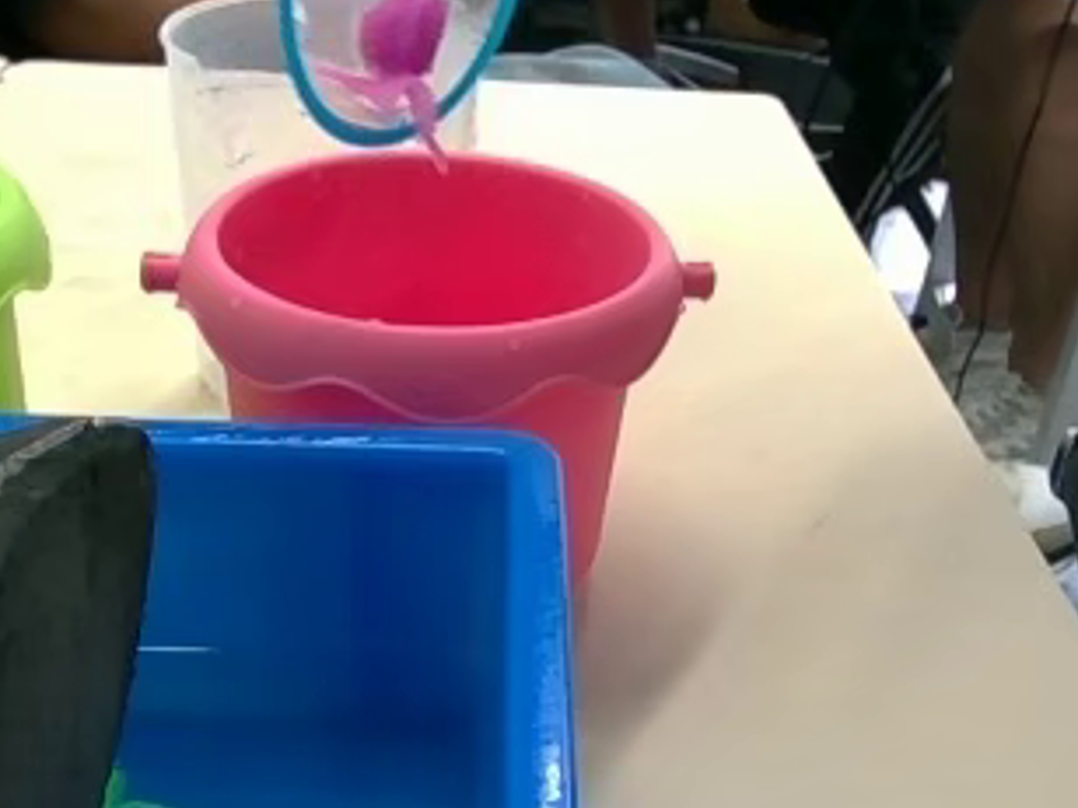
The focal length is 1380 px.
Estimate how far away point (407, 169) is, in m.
0.34
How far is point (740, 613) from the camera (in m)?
0.35
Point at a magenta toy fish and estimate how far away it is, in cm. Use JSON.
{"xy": [404, 33], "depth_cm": 32.5}
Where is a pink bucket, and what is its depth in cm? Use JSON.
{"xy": [365, 288], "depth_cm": 35.0}
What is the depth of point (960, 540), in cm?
38.4
